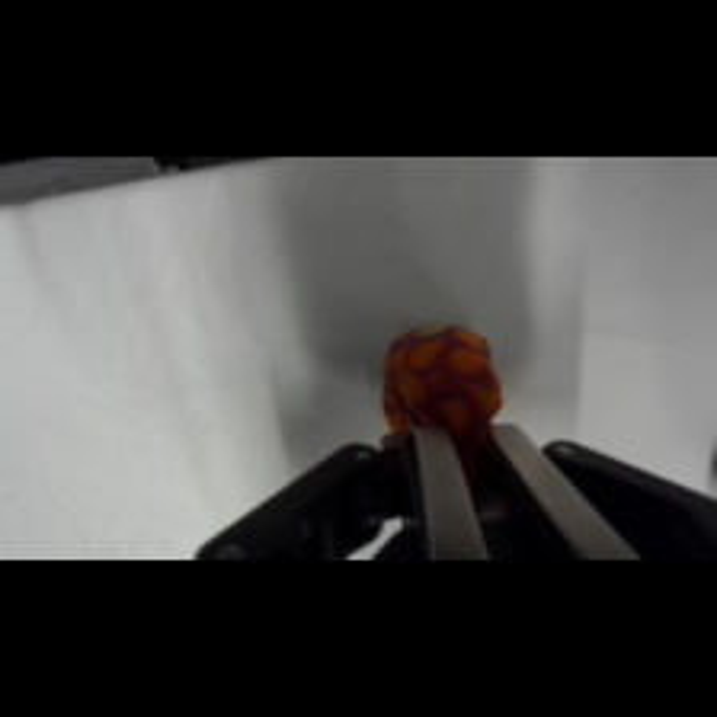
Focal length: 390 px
greater camera distance (the red ball seen at (440, 382), point (699, 356)): Point (699, 356)
distance the red ball seen at (440, 382) to point (219, 452): 12cm
camera depth of point (568, 462): 10cm
range point (699, 356) to point (564, 420): 6cm
camera range to point (356, 532): 10cm
point (219, 452) z distance from camera: 19cm
viewer distance to point (244, 411): 18cm
distance from camera to point (564, 420): 17cm
